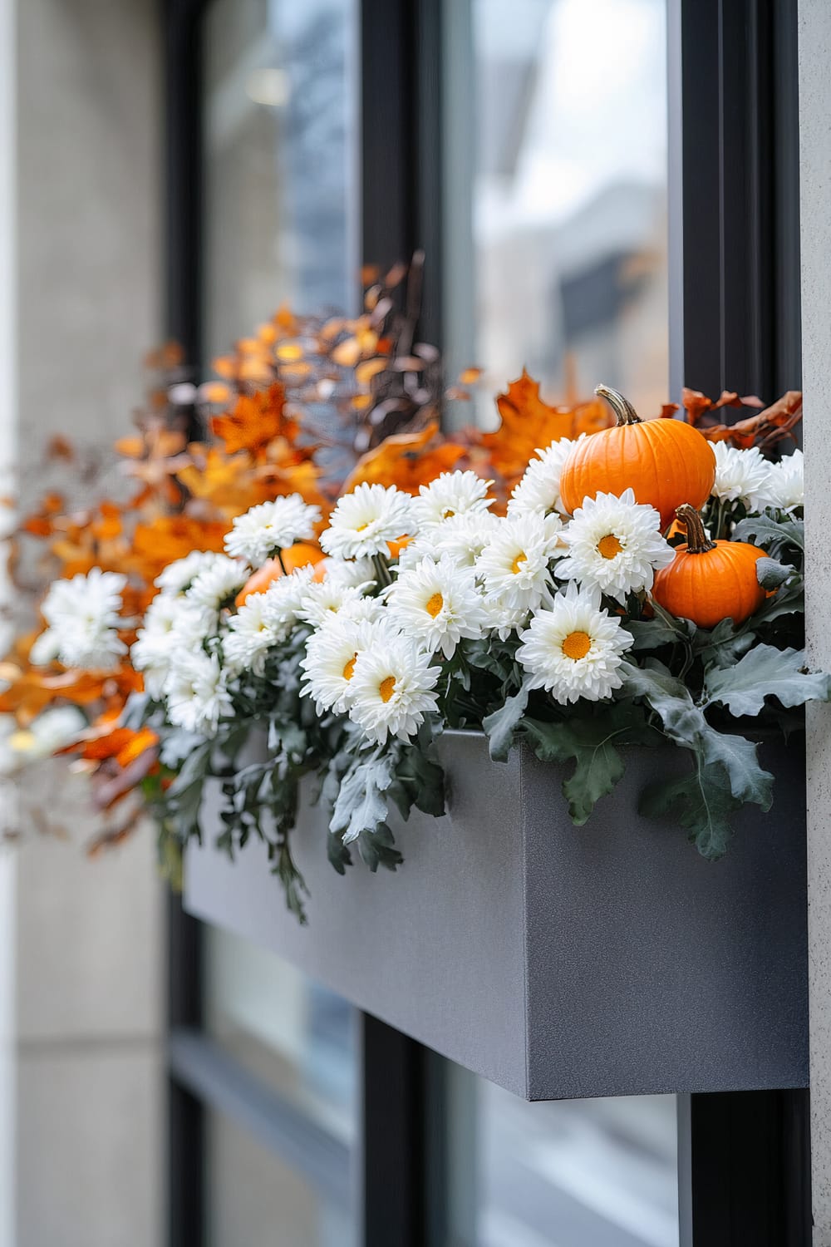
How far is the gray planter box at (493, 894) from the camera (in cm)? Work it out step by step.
Opposite edges: (187, 909), (806, 909)
True size ≈ 34.8 cm
Apparent size = 806 - 187 = 619 px
Focal length ≈ 2950 px
Distance from the camera = focal length * true size / apparent size = 2950 * 34.8 / 619 = 165.8 cm
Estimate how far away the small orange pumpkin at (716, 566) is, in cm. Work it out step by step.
Opposite edges: (681, 506), (740, 623)
True size ≈ 7.5 cm
Apparent size = sqrt((740 - 681)^2 + (623 - 506)^2) = 131 px
Distance from the camera = focal length * true size / apparent size = 2950 * 7.5 / 131 = 168.9 cm
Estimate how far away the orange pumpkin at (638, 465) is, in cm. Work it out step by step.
Opposite edges: (576, 445), (706, 501)
True size ≈ 8.2 cm
Apparent size = sqrt((706 - 576)^2 + (501 - 445)^2) = 142 px
Distance from the camera = focal length * true size / apparent size = 2950 * 8.2 / 142 = 170.4 cm
